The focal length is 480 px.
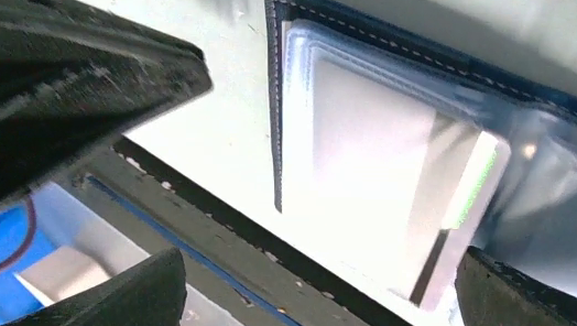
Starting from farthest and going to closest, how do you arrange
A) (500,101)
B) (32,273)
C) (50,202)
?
(32,273)
(50,202)
(500,101)

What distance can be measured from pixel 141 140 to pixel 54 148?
0.114 m

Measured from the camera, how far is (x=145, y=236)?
352 mm

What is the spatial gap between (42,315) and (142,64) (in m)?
0.075

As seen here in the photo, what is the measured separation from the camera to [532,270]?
0.411ft

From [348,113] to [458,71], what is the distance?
1.25 inches

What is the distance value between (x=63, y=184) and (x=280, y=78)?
318mm

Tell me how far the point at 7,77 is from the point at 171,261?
2.55 inches

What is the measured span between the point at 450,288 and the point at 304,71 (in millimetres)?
85

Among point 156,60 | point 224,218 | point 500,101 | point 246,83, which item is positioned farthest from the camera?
point 224,218

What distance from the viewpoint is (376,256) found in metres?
0.165

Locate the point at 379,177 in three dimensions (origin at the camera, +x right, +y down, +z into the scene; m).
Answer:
(0.027, 0.005, 0.140)

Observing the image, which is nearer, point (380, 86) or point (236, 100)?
point (380, 86)

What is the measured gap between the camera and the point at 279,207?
200 mm

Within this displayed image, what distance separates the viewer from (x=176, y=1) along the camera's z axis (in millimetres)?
171

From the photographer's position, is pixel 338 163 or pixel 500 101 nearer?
pixel 500 101

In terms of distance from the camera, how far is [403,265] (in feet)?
0.518

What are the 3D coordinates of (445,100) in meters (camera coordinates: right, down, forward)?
(0.037, -0.015, 0.111)

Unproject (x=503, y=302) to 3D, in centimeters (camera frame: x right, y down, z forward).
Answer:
(5.0, 3.2, 10.5)

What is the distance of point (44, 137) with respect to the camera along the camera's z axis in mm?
146

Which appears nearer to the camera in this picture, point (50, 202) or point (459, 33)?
point (459, 33)

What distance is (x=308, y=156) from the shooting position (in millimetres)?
153

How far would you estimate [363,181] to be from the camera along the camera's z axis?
0.145 m
